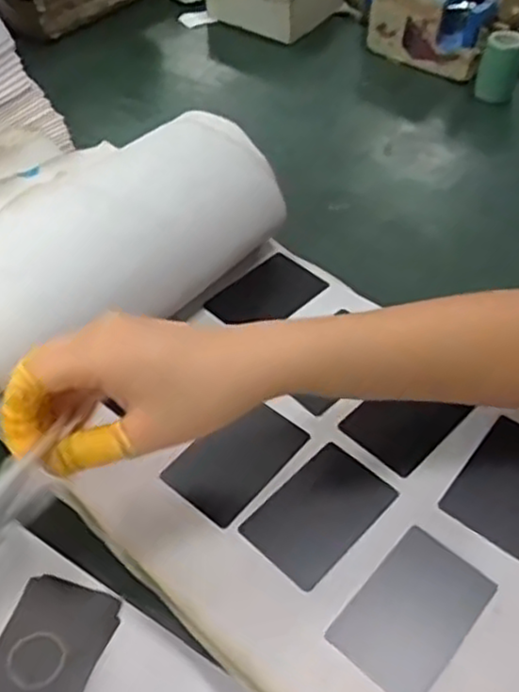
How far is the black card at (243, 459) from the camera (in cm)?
45.3
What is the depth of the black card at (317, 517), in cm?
42.7
